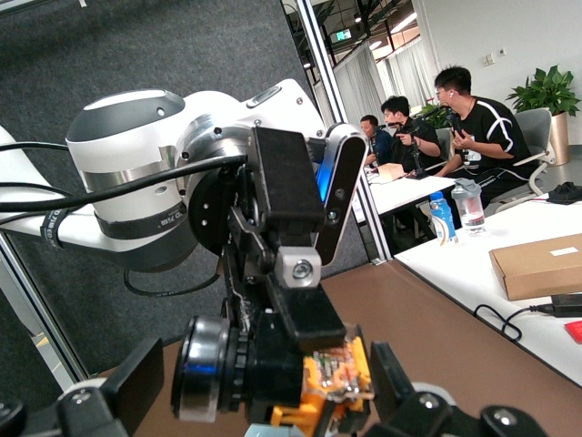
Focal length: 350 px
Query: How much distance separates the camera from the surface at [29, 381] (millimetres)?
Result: The depth is 1118 mm.
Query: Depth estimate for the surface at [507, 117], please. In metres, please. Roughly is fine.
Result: It's roughly 2.34 m from the lens.
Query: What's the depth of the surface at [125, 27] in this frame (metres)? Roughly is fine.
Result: It's about 1.12 m away.
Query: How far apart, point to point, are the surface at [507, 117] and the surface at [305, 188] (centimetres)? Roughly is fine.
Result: My estimate is 266 cm.
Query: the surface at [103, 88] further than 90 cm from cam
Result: yes
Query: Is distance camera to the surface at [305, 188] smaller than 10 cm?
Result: no
